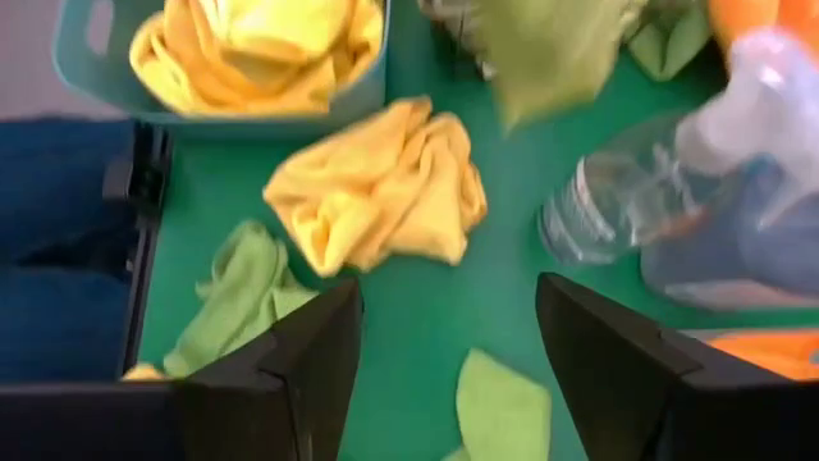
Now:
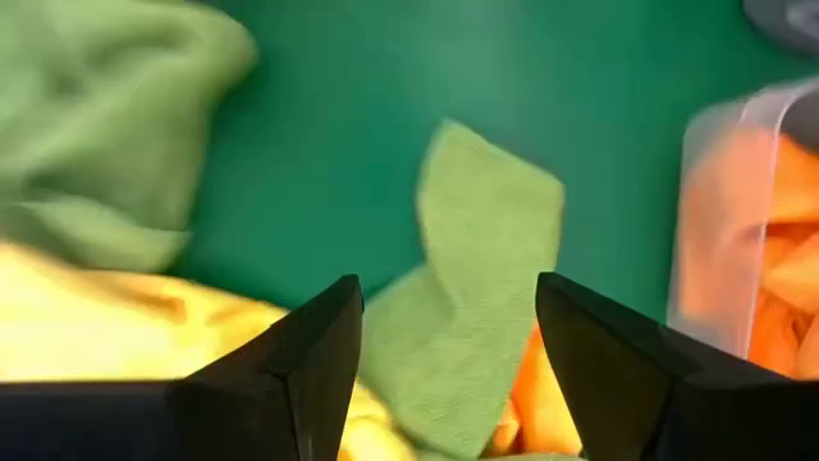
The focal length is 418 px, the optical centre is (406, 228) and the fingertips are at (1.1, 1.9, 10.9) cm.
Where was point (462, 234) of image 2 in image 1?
[484, 425]
